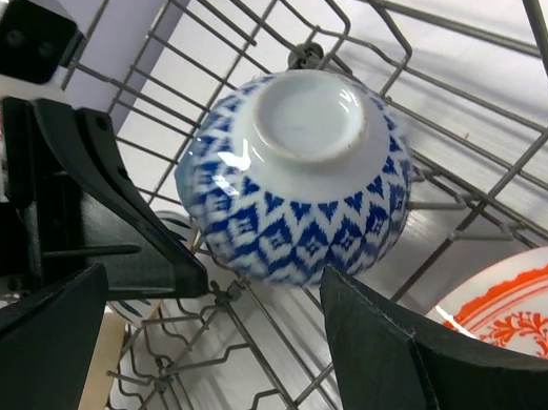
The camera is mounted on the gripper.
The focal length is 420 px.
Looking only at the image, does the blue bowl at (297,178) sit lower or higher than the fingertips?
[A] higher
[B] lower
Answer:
[A] higher
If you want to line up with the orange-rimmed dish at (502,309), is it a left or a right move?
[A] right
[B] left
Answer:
[A] right
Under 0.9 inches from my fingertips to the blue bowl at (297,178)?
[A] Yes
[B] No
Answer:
[B] No
